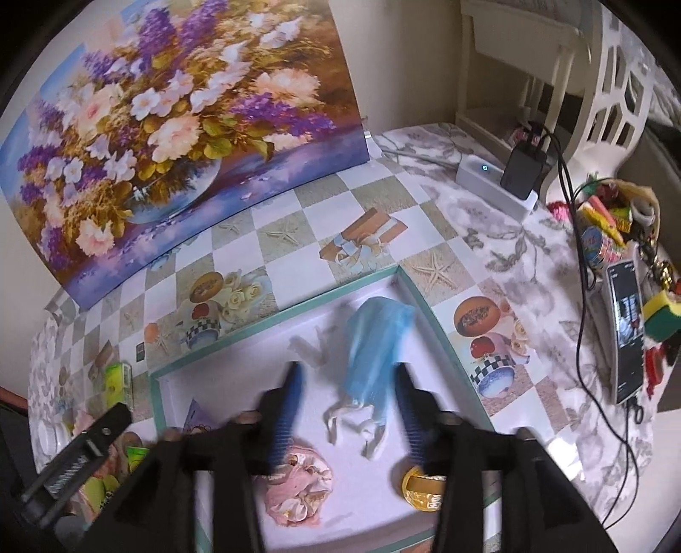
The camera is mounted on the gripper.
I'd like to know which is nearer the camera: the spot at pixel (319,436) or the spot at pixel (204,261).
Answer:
spot at pixel (319,436)
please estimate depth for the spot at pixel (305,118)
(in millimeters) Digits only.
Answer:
286
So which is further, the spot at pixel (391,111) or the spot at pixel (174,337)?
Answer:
spot at pixel (391,111)
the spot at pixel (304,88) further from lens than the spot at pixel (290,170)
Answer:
no
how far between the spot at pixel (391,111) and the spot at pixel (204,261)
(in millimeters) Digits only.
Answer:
413
